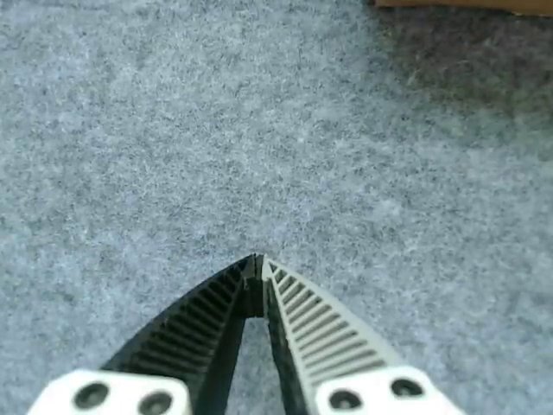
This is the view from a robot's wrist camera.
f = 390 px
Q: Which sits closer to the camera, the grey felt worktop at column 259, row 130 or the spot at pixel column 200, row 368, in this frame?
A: spot at pixel column 200, row 368
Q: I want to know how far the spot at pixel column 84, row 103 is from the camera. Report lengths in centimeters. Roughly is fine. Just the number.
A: 13
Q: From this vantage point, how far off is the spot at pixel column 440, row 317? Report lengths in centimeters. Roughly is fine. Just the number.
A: 12
